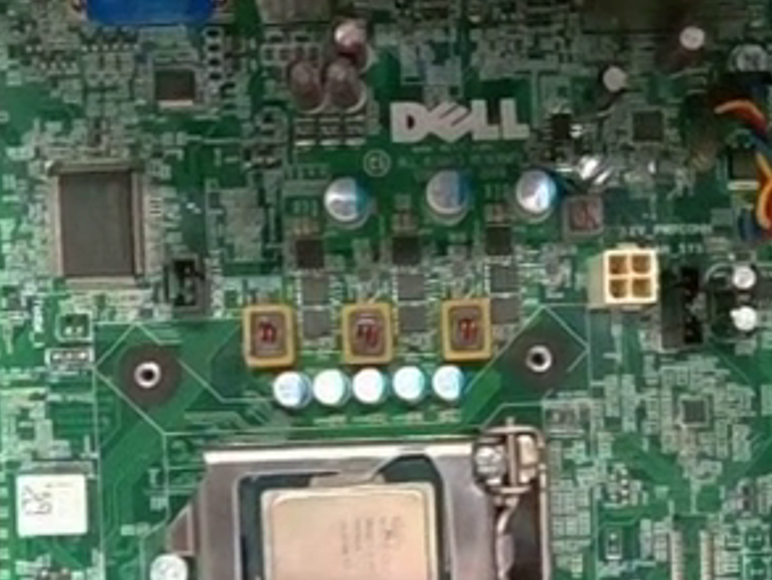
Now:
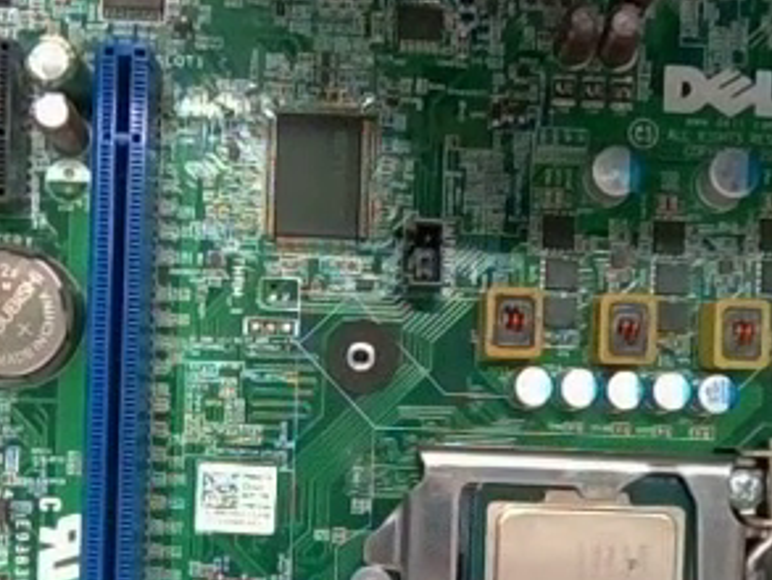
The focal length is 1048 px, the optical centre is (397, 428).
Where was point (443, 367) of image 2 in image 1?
[220, 378]
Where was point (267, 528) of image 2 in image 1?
[80, 528]
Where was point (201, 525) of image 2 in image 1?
[24, 530]
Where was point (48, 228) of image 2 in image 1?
out of view
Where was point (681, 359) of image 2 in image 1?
[426, 355]
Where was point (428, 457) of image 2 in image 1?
[209, 457]
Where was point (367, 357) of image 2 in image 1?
[153, 374]
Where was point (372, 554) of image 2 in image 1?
[172, 543]
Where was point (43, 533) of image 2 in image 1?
out of view
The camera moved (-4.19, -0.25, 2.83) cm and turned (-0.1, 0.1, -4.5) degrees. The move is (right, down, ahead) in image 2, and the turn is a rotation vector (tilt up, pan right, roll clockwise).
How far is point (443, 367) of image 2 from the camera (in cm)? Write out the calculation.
Same point in image 1: (220, 378)
Lens distortion: small
With the camera's turn undone = (220, 378) rotated by (0.1, -0.1, 4.5) degrees = (223, 362)
Disparity in x = 223 - 443 = -220 px
Pixels from centre = 223 - 397 = -174 px
Depth = (focal length * move right - pixels from centre * move ahead) / disparity = (1048 * (-4.19) - (-174) * 2.83) / (-220) = (-4391.12 - (-492.42)) / (-220) = -3898.7 / (-220) = 17.7 cm
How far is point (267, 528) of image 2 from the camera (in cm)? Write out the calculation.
Same point in image 1: (80, 528)
Lens distortion: small
With the camera's turn undone = (80, 528) rotated by (0.1, -0.1, 4.5) degrees = (71, 501)
Disparity in x = 71 - 267 = -196 px
Pixels from centre = 71 - 397 = -326 px
Depth = (focal length * move right - pixels from centre * move ahead) / disparity = (1048 * (-4.19) - (-326) * 2.83) / (-196) = (-4391.12 - (-922.58)) / (-196) = -3468.54 / (-196) = 17.7 cm
